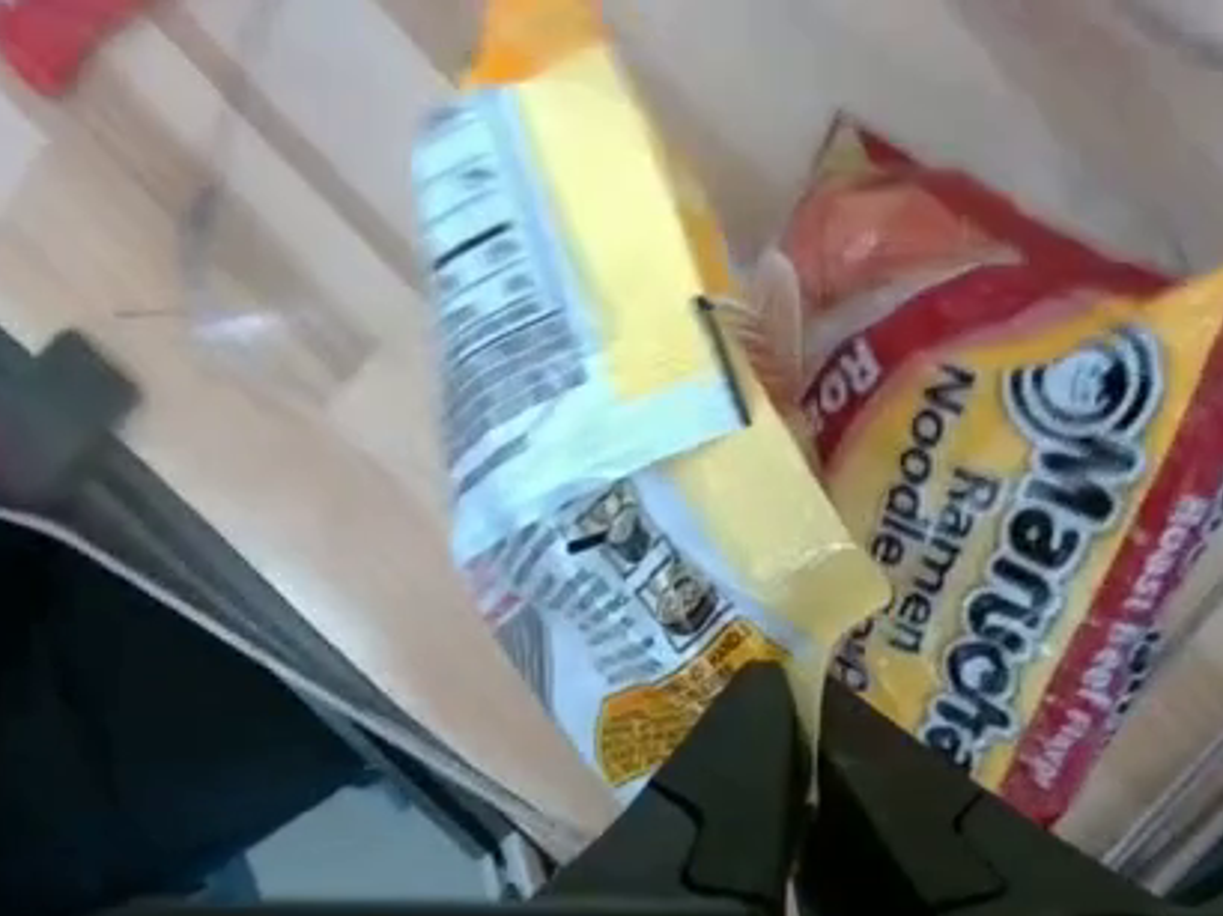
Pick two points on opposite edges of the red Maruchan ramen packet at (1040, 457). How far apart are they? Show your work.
Physical span ~ 7.8 cm
Endpoints: (804, 346), (1206, 536)
Span in pixels = sqrt((1206 - 804)**2 + (536 - 346)**2) = 445 px
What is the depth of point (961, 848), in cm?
6.5
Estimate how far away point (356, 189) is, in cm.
24.4
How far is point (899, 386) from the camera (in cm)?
16.9
